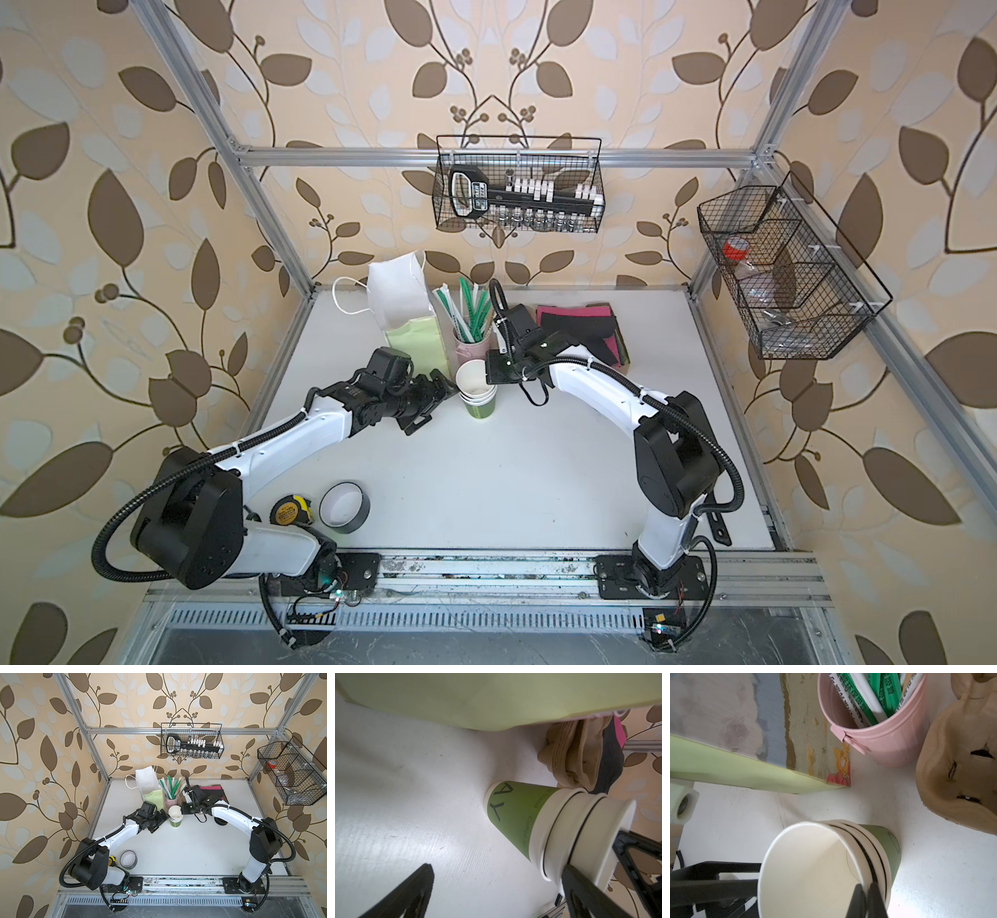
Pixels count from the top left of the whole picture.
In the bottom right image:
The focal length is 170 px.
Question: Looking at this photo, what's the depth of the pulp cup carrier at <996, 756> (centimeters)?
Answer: It's about 13.4 cm away.

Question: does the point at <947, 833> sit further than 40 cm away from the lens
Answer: No.

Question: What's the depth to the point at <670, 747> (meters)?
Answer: 0.119 m or so.

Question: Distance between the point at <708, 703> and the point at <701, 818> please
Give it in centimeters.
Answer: Best guess: 44.5 cm.

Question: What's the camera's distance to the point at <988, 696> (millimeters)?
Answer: 116 mm.

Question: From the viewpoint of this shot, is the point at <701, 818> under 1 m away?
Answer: Yes.

